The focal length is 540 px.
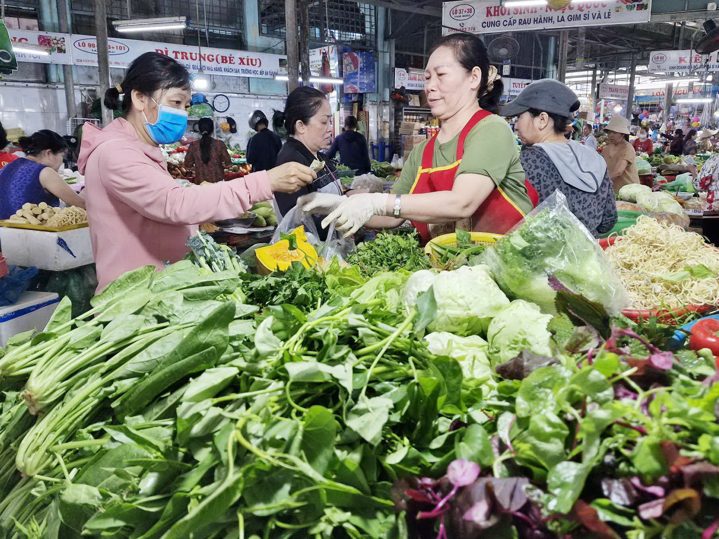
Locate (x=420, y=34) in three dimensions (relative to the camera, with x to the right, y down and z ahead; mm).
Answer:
(2180, -8403, 19403)

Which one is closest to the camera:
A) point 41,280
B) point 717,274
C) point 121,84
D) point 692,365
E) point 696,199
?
point 692,365

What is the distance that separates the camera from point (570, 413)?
2.73 feet

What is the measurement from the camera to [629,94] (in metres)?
23.1

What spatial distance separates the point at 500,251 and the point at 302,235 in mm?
1071

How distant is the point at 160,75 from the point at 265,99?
50.2 ft

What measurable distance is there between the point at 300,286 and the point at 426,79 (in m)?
1.32

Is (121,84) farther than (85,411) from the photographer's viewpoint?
Yes

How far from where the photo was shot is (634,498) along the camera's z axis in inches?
30.3

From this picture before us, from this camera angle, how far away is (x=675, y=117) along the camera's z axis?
3047cm

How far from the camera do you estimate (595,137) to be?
42.1 feet

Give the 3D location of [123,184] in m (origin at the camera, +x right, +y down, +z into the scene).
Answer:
(-0.98, -0.36, 2.27)

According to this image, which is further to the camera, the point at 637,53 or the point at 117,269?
the point at 637,53

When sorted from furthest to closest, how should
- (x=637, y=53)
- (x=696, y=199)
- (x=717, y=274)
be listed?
(x=637, y=53), (x=696, y=199), (x=717, y=274)

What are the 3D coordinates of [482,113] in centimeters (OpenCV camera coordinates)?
(54, -69, 238)

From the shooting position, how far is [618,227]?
3607 mm

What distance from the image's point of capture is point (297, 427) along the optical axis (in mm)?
939

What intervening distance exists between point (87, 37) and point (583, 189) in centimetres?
1302

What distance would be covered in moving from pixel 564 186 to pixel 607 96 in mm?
22366

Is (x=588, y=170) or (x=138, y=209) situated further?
(x=588, y=170)

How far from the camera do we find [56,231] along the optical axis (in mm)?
3941

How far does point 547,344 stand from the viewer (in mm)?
1239

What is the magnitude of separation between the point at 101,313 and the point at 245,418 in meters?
0.74
